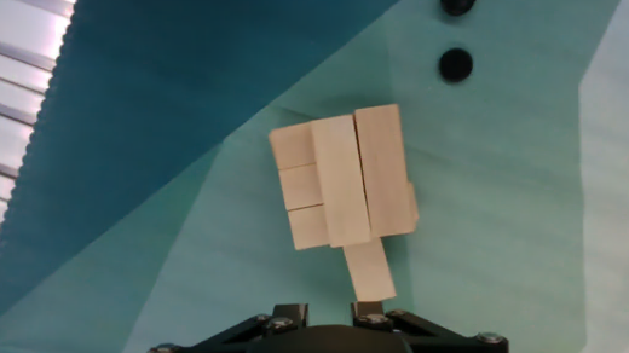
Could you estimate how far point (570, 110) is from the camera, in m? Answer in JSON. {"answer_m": 0.362}
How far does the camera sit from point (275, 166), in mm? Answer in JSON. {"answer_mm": 378}
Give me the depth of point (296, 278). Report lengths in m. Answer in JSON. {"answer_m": 0.385}
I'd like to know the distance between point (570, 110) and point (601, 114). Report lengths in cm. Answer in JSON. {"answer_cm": 2.1}
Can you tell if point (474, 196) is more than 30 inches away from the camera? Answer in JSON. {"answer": false}
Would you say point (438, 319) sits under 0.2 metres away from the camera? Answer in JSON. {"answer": false}
